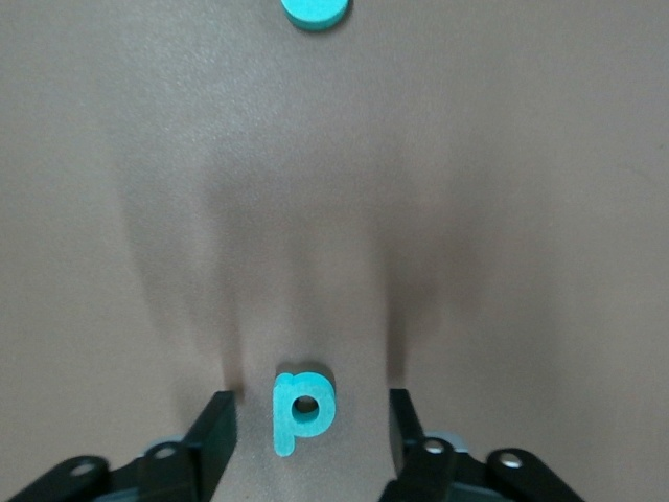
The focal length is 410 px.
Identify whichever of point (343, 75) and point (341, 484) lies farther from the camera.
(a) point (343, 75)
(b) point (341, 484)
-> (b)
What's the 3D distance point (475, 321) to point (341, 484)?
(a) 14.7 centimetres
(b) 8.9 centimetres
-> (b)
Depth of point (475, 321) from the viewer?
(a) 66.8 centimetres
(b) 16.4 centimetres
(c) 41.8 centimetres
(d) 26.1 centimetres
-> (b)
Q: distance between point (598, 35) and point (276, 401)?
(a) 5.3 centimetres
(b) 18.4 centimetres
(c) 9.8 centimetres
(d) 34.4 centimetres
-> (b)
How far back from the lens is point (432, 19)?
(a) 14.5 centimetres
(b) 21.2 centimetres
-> (a)
